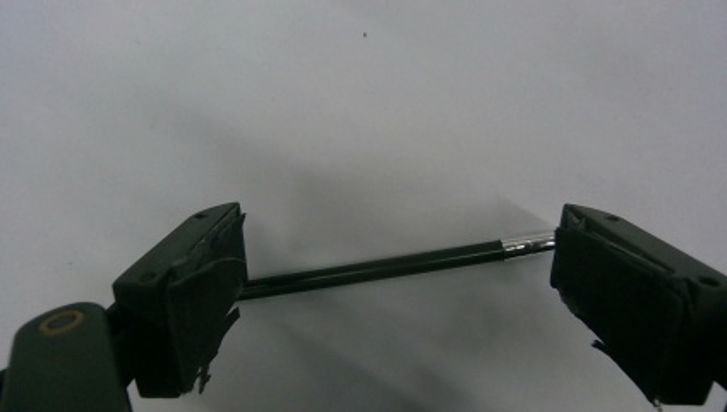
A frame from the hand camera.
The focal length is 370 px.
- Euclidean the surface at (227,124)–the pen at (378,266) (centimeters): 6.4
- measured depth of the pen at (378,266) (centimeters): 11.4
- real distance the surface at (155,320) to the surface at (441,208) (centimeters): 8.0
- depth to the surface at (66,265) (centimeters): 12.0
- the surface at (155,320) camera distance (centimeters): 6.1
